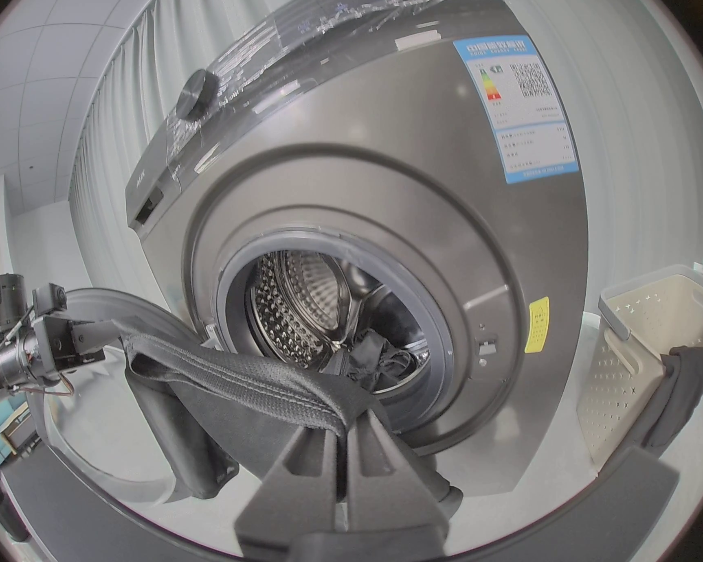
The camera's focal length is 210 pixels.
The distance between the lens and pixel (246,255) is 8.4 inches.
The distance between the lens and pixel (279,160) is 6.5 inches.
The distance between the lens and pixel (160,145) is 7.1 inches.
